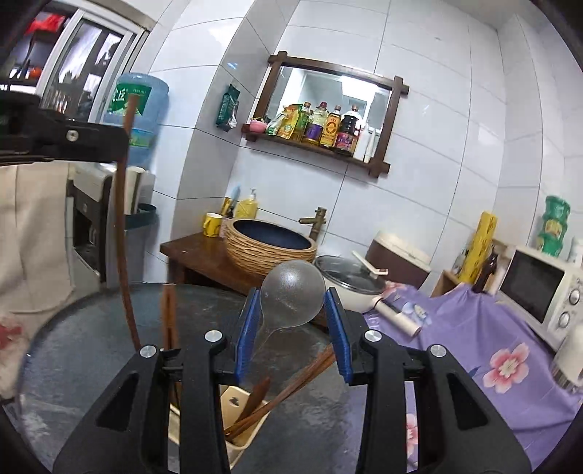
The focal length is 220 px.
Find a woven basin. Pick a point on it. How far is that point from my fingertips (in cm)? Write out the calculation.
Where the fingertips would meet: at (293, 297), depth ~ 12.9 cm
Woven basin: at (258, 245), depth ~ 74.2 cm
Ahead = object depth - fingertip depth = 74.2 - 12.9 = 61.3 cm
Right of the fingertips ~ -11.3 cm
Down from the fingertips ~ -0.1 cm
Distance = sqrt(ahead**2 + right**2 + down**2) = sqrt(61.3**2 + (-11.3)**2 + (-0.1)**2) = 62.3 cm
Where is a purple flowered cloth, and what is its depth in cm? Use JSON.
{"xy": [466, 311], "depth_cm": 64.5}
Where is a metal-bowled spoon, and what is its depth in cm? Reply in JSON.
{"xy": [292, 290], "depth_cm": 11.7}
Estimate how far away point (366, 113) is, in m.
0.981
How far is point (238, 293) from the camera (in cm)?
74.4
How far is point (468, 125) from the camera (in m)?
0.834
